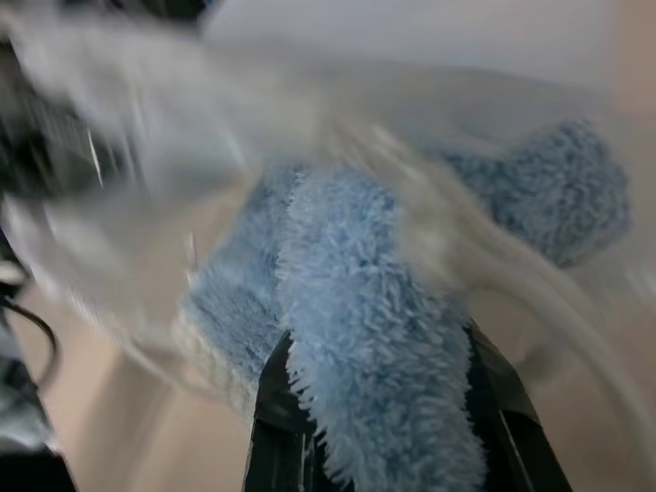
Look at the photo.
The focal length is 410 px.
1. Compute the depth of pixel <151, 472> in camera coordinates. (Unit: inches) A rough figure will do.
9 inches.
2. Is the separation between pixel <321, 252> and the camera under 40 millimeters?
No.
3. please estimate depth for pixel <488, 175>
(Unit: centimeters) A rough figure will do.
7 centimeters.
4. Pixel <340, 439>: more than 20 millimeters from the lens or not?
Yes.
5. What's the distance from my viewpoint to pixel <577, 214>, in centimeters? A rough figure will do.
7 centimeters.
